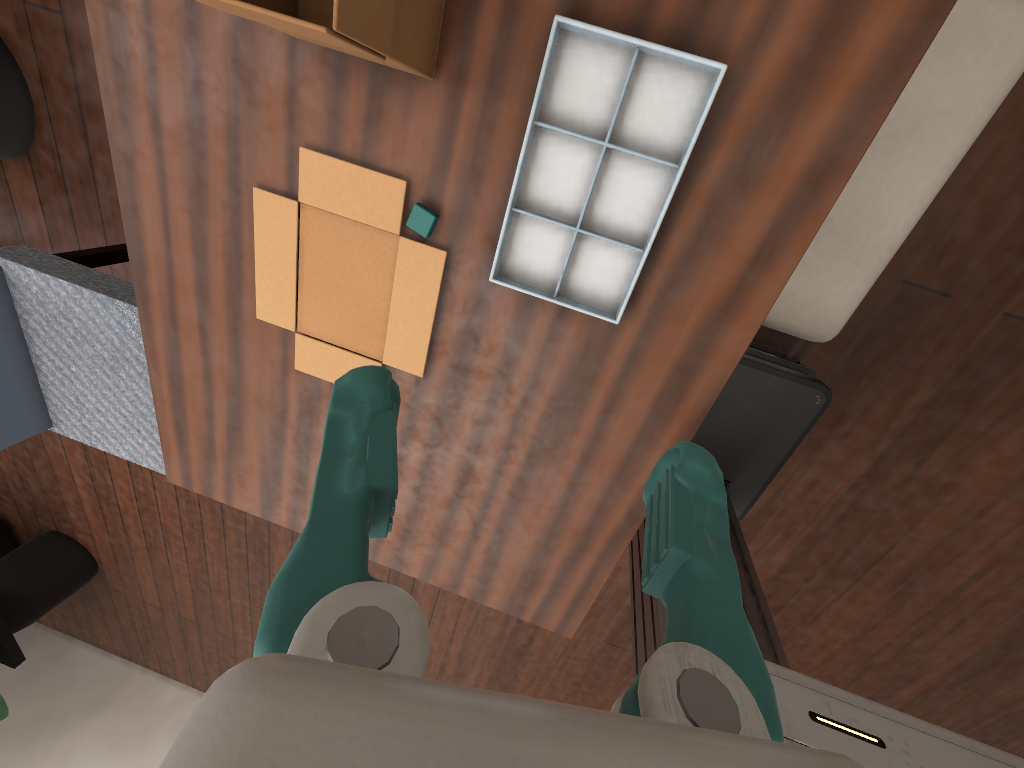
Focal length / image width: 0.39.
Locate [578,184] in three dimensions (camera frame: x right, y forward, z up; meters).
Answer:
(0.063, 0.401, 0.188)

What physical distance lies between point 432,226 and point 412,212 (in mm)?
24

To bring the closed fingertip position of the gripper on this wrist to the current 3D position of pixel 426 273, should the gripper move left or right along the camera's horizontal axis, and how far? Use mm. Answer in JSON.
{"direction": "left", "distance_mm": 99}

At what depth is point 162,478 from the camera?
197.3 centimetres

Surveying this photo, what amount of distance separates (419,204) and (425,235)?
3.0 centimetres

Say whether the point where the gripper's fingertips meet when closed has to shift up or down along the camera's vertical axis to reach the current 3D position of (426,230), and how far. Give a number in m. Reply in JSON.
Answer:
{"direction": "up", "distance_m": 0.174}

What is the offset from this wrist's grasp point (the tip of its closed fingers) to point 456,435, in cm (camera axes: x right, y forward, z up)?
(-7.9, 44.7, -5.4)

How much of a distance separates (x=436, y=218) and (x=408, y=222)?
3.0 centimetres

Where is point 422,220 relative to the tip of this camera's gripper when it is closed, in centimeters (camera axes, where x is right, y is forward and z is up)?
(-9.7, 31.8, 18.3)

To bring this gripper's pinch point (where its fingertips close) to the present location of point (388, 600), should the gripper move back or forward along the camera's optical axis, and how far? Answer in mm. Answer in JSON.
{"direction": "back", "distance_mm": 59}

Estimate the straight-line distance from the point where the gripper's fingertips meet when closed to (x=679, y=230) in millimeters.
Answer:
360

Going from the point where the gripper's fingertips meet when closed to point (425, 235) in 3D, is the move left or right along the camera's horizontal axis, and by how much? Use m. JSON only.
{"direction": "left", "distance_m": 0.095}

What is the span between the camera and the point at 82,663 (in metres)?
2.89

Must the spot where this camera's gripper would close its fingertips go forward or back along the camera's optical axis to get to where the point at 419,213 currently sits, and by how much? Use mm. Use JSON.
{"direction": "forward", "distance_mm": 316}

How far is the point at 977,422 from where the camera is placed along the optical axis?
111.7 centimetres

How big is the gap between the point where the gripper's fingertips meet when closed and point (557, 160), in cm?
35.5

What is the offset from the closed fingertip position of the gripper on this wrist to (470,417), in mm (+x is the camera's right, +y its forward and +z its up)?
(-58, 429, -29)

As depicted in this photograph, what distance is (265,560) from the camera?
2.09m

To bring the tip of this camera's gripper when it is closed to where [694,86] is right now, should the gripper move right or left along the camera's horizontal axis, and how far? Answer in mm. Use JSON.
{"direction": "right", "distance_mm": 145}

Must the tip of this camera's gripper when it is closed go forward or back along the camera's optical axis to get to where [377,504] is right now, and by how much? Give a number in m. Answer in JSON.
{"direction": "back", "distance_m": 0.038}
